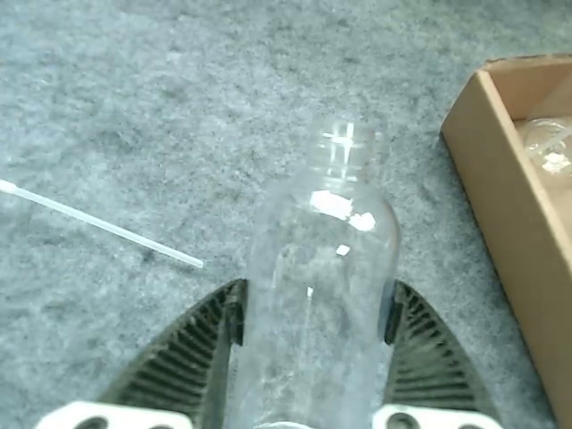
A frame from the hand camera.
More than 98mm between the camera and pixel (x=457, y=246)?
yes
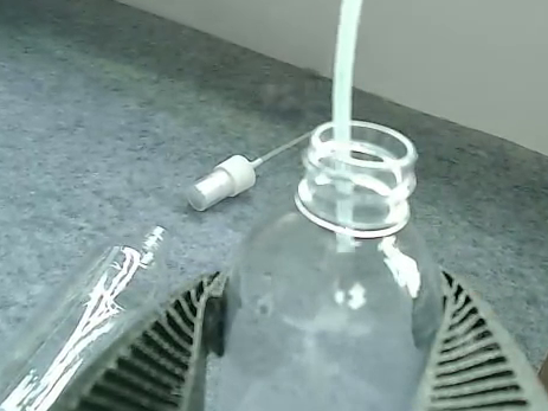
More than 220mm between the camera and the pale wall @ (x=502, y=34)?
yes
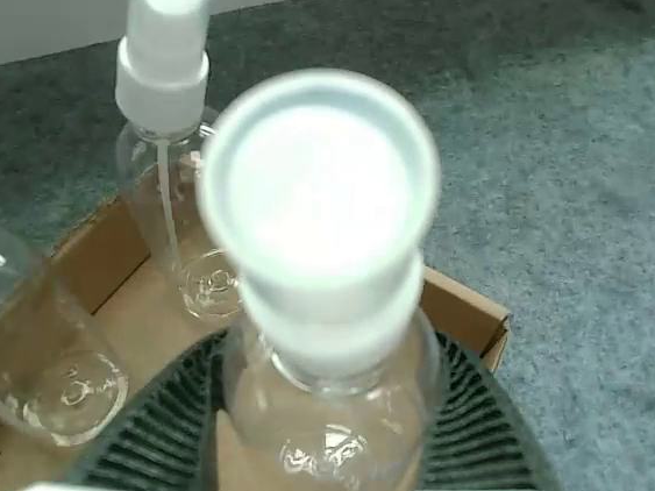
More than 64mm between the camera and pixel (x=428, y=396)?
yes
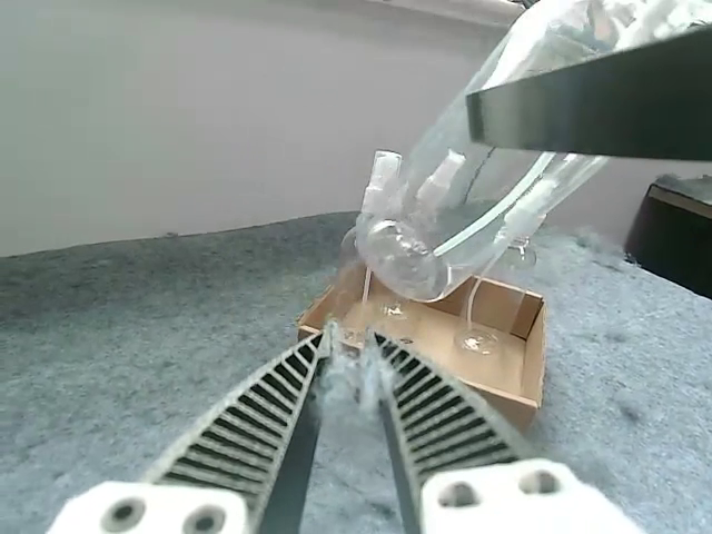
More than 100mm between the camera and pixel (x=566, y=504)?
no
